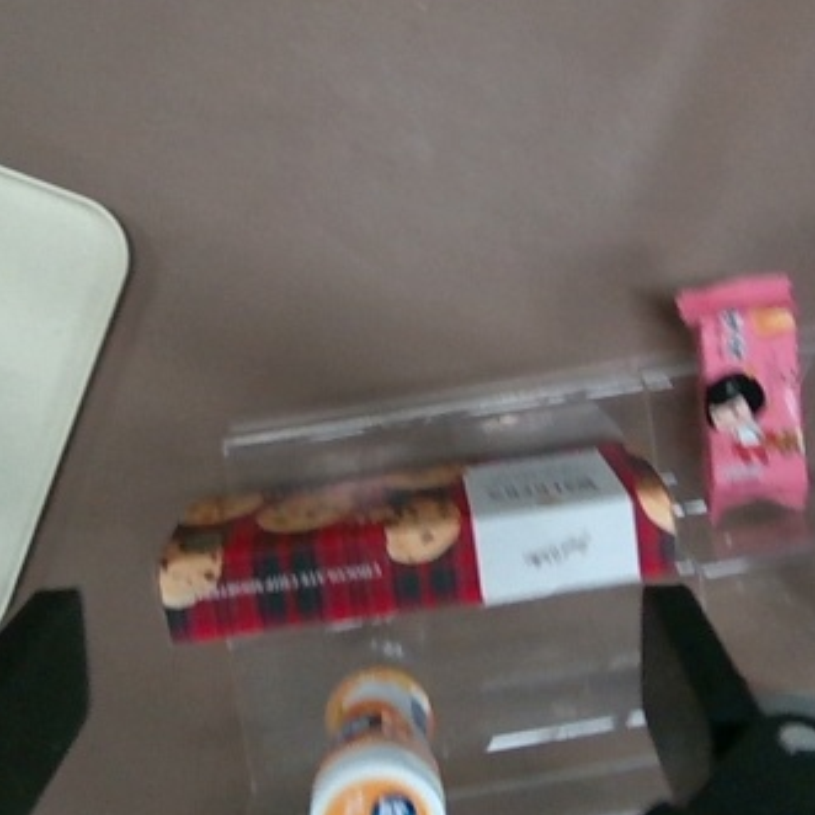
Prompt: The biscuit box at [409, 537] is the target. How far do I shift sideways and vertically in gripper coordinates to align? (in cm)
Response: Aligning the claw with the biscuit box at [409, 537] in the end effector's frame takes 0.2 centimeters left and 10.4 centimeters down.

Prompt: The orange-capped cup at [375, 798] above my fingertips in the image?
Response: No.

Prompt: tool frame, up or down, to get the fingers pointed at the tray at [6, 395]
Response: For pointing at the tray at [6, 395], the required vertical shift in gripper coordinates is down.

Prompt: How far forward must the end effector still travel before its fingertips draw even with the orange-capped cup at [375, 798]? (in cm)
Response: The fingertips would draw even with the orange-capped cup at [375, 798] after a forward move of 20.0 centimeters.

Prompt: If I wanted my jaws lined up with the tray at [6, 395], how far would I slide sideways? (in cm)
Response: Relative to the jaws, the side-to-side position of the tray at [6, 395] is 23.1 centimeters left.

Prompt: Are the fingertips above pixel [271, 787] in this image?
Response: Yes.

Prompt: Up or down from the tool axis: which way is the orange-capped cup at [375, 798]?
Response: In the end effector's frame, the vertical direction toward the orange-capped cup at [375, 798] is down.

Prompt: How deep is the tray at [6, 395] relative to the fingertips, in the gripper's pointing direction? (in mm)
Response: In the pointing direction, the distance still to close between the jaws and the tray at [6, 395] is 369 millimeters.

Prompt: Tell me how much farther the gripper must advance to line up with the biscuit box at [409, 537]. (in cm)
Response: Along the gripper's pointing direction, the biscuit box at [409, 537] lies ahead of the fingertips by 26.5 centimeters.

